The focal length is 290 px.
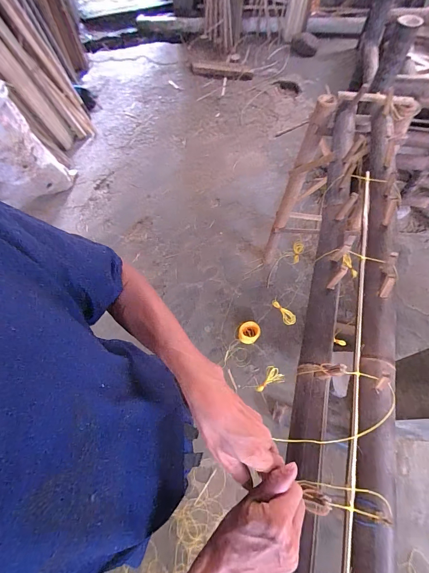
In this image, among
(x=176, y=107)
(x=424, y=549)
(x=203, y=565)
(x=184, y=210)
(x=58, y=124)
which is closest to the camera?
(x=203, y=565)

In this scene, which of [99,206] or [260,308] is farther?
[99,206]

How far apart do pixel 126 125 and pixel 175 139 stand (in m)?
0.47

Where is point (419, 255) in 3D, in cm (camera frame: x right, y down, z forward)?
(113.9, -17.1, 161.3)

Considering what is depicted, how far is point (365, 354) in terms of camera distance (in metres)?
0.54

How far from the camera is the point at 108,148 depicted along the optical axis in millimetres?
2167

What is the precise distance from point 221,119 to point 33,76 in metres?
1.34

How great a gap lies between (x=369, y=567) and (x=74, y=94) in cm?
281.6

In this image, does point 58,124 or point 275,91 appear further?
point 275,91

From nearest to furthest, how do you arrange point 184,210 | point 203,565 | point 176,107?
point 203,565, point 184,210, point 176,107

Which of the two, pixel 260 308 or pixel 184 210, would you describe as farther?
pixel 184 210

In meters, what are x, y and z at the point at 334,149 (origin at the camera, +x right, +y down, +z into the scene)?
(0.310, -0.353, 0.752)

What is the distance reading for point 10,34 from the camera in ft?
6.34

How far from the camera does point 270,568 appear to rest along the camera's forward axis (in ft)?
0.95

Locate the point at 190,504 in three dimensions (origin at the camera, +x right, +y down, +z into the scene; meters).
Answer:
(-0.096, 0.865, 1.154)

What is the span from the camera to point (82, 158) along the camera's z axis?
208.5 cm

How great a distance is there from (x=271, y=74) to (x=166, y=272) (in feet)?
6.39

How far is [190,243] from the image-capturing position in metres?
1.75

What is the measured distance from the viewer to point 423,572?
1.05 meters

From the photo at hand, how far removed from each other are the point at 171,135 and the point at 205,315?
1.44m

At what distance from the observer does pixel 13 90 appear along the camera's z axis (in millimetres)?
1919

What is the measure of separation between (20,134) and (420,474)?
2.48 m

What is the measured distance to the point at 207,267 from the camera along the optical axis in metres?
1.68
